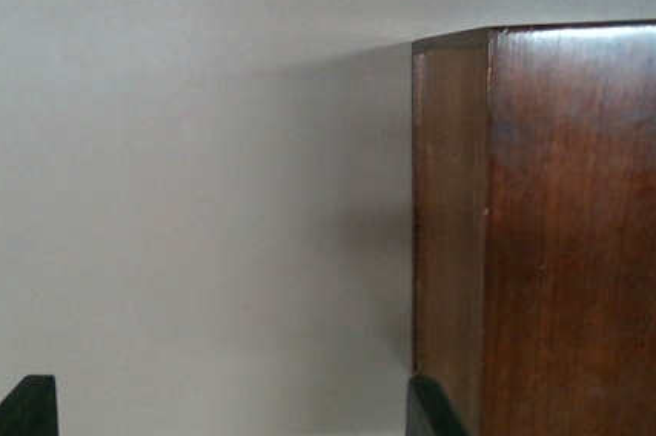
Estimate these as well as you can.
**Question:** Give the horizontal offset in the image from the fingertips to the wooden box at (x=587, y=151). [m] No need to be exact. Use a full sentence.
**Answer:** I need to move sideways to line up with the wooden box at (x=587, y=151), and the move is 0.21 metres to the right.

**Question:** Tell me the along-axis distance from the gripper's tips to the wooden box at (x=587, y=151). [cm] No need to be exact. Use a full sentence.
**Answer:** The fingertips would draw level with the wooden box at (x=587, y=151) after a forward move of 21 centimetres.

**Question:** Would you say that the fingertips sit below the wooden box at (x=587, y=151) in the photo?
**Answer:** Yes.

